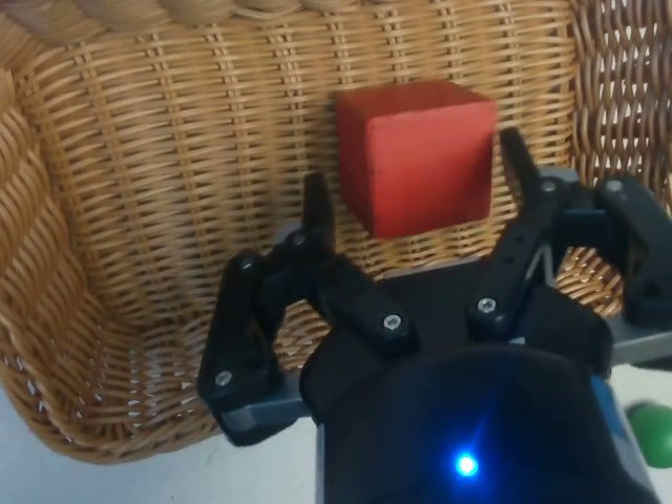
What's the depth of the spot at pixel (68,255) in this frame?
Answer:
27.5 cm.
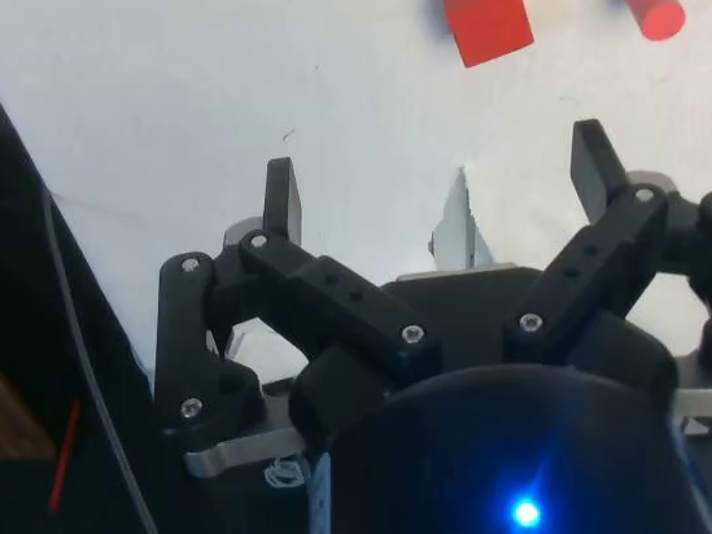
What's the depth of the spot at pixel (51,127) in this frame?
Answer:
65.4 cm.
